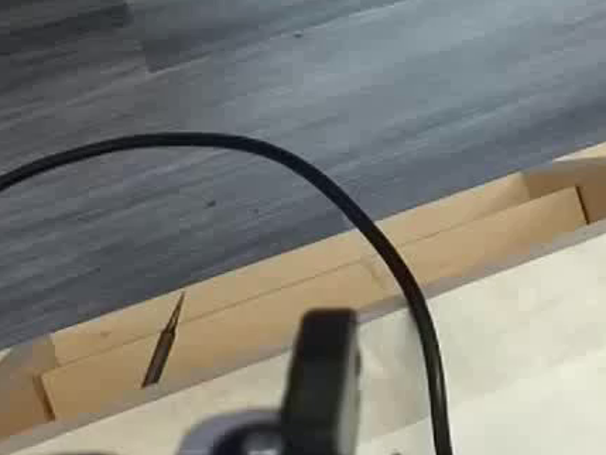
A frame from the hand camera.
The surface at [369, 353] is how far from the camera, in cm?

roughly 40.6 cm

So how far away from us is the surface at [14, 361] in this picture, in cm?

roughly 108.1 cm

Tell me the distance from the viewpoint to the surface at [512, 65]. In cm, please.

roughly 143.0 cm

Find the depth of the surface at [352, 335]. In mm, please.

roughly 146 mm

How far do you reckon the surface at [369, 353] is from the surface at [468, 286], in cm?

roughly 4.8 cm

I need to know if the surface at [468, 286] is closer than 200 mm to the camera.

no

